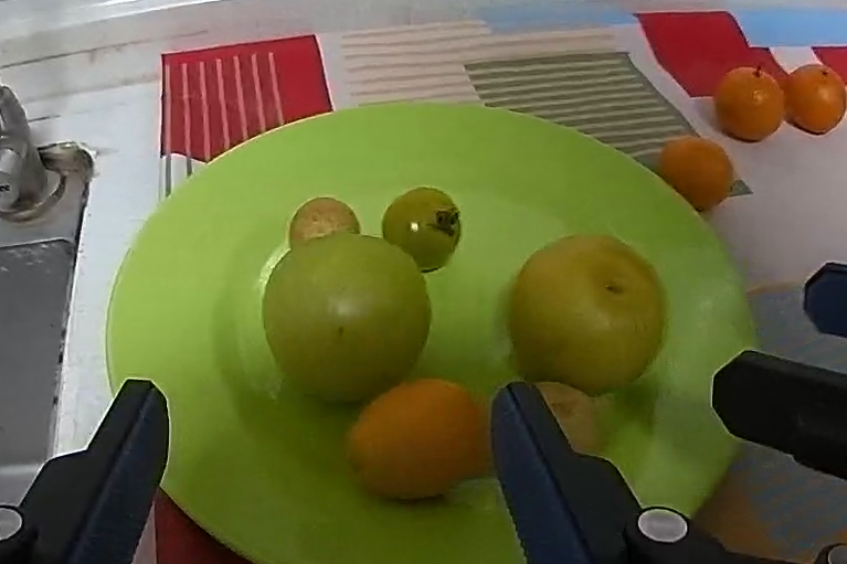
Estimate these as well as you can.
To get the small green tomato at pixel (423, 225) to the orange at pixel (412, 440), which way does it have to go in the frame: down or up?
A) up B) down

B

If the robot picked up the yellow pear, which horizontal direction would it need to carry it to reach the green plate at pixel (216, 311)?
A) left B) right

A

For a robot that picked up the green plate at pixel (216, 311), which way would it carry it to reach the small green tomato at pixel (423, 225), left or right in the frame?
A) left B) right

B

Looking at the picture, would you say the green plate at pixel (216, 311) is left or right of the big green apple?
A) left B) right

A

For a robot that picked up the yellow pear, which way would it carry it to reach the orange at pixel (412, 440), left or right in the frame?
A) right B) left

B

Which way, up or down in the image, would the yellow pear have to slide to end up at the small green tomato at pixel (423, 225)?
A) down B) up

B

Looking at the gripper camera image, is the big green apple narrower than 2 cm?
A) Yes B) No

B

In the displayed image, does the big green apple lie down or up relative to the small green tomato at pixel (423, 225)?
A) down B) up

A

